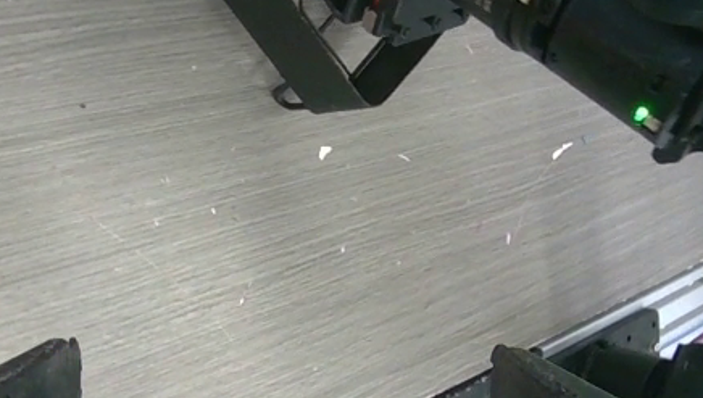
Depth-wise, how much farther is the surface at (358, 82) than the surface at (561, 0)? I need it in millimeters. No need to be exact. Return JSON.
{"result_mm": 163}
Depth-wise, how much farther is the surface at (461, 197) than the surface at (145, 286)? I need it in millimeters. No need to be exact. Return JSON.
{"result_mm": 146}
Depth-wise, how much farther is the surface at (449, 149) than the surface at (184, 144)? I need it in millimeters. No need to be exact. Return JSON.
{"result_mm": 124}
